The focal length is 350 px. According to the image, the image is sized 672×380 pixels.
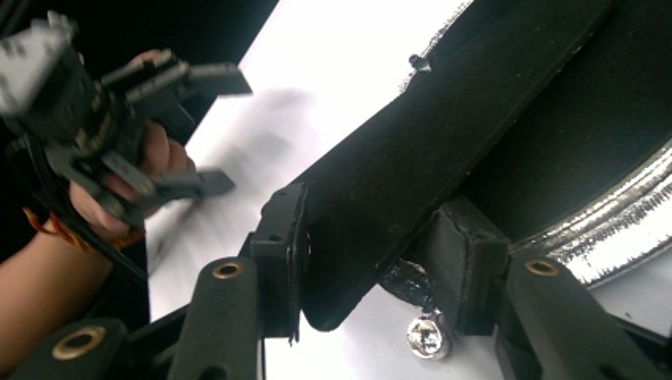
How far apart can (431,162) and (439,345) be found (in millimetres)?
58

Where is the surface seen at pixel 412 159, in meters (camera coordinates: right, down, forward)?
(0.021, -0.008, 0.094)

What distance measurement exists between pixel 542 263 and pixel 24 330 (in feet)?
1.427

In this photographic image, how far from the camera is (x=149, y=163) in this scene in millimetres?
253

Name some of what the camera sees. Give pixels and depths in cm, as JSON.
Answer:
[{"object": "flat black handle", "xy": [412, 151], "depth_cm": 9.6}]

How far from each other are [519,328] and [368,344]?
2.98 inches

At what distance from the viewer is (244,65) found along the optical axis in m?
0.442

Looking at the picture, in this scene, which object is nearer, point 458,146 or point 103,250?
point 458,146

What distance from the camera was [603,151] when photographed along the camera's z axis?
0.080m

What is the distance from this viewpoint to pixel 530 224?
0.085 meters

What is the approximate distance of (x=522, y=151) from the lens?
0.094 meters

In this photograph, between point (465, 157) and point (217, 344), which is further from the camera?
point (465, 157)

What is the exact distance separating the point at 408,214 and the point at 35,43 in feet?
0.750

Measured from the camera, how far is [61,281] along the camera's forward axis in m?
0.326

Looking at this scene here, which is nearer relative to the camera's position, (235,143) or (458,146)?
(458,146)

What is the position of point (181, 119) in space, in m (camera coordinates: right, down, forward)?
(-0.122, -0.056, 0.273)

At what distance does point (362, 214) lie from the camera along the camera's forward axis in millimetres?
92

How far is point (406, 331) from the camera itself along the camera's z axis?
11.7 centimetres
